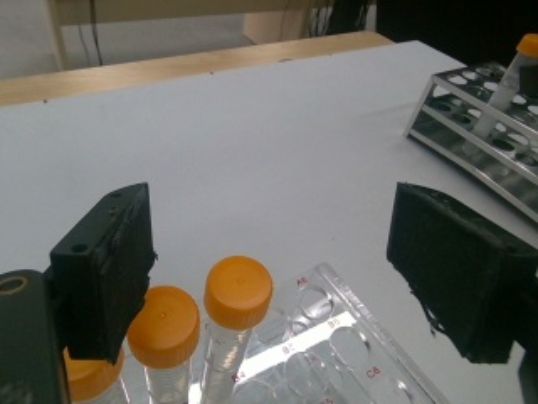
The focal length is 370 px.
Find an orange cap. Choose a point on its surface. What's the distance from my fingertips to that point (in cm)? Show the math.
Where the fingertips would meet: pixel (266, 208), depth ≈ 11.2 cm
Orange cap: pixel (239, 283), depth ≈ 11.2 cm
Forward = object depth − fingertip depth = 11.2 − 11.2 = 0.0 cm
Right of the fingertips ≈ -0.8 cm
Down from the fingertips ≈ 2.3 cm
Distance = √(forward² + right² + down²) = √(0.0² + (-0.8)² + 2.3²) = 2.4 cm
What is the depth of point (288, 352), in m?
0.152
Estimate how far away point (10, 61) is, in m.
1.863
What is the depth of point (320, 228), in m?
0.297
